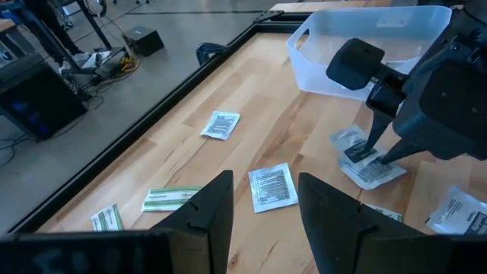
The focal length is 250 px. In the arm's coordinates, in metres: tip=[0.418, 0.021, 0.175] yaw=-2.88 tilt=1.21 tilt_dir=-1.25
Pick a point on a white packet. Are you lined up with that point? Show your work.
White packet: at (272, 185)
Spot straight below the gripper: below the picture
Gap right in the picture ≈ -0.004 m
Gap up in the picture ≈ 0.118 m
Picture right, in the arm's axes = (cos(yaw), sin(yaw)) = (cos(-2.88), sin(-2.88)) = (-0.966, -0.259)
Picture up, in the arm's axes = (-sin(yaw), cos(yaw)) = (0.259, -0.966)
Move = gap right × picture right + gap up × picture up = -0.004 × (-0.966, -0.259) + 0.118 × (0.259, -0.966) = (0.034, -0.113) m
Goal = tip + move = (0.418, 0.021) + (0.034, -0.113) = (0.452, -0.092) m
Length of the move = √(0.034² + (-0.113)²) = 0.118 m
Lined up (within 0.02 m)? 0.118 ≥ 0.02, so no
